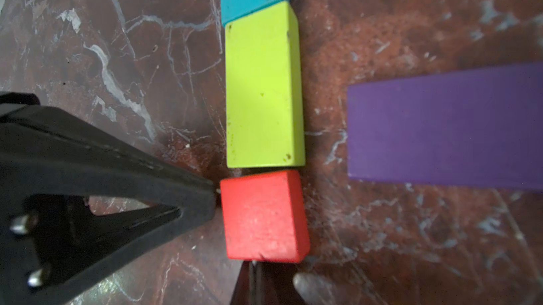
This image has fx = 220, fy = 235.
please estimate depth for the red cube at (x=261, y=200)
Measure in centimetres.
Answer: About 8.4 centimetres from the camera.
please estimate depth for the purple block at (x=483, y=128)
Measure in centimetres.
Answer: About 5.7 centimetres from the camera.
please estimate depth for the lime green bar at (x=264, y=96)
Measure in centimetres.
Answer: About 8.8 centimetres from the camera.
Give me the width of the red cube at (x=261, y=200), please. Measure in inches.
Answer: Approximately 1.3 inches.
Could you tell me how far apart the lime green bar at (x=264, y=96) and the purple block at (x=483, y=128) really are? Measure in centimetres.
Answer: Looks like 6.4 centimetres.
